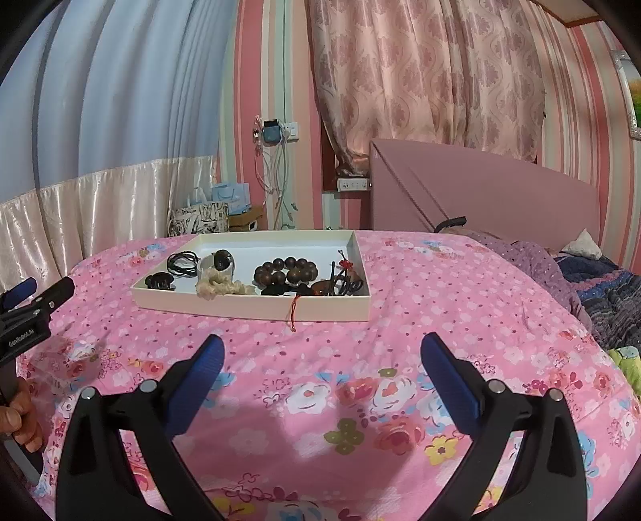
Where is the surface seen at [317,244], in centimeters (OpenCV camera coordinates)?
(-0.5, -3.7, 48.1)

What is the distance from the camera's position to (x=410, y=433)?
0.136 meters

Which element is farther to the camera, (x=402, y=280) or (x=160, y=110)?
(x=160, y=110)

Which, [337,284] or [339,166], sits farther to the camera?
[339,166]

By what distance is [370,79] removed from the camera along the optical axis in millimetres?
891

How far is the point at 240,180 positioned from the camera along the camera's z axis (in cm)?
117.5

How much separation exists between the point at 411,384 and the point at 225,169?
1271 mm

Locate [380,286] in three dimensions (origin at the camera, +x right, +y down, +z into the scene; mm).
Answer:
(82, 32, 329)

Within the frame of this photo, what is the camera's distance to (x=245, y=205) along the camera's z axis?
1.142 meters

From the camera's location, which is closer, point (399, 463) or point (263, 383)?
point (399, 463)

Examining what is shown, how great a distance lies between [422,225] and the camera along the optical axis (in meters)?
1.071

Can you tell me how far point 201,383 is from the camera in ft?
0.251

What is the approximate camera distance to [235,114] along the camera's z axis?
1.037 m

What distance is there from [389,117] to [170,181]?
38.85 inches

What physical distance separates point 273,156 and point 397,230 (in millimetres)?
691

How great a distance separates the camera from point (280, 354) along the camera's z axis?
0.222m

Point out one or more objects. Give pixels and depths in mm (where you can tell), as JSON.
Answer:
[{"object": "cream scrunchie", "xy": [218, 286], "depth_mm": 264}, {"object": "white-strapped watch", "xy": [216, 260], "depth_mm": 360}, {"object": "red knotted string", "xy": [292, 314]}, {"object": "shallow white box", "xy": [248, 308], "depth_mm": 269}, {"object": "pink headboard", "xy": [480, 196], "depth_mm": 1023}]

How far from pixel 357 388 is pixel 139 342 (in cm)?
24.6
